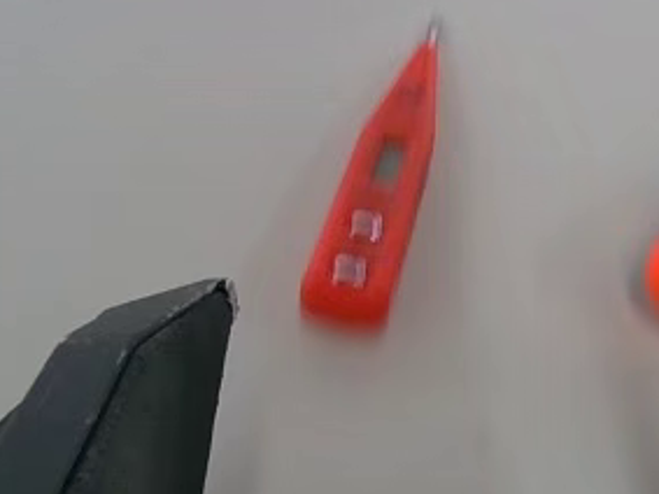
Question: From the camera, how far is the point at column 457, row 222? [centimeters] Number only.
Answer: 20.0

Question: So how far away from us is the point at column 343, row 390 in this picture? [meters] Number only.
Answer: 0.168

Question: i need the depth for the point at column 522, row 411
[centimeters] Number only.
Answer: 16.5

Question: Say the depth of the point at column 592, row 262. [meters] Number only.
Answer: 0.192

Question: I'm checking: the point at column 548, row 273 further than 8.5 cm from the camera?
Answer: Yes.

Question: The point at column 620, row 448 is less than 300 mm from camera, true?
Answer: Yes.

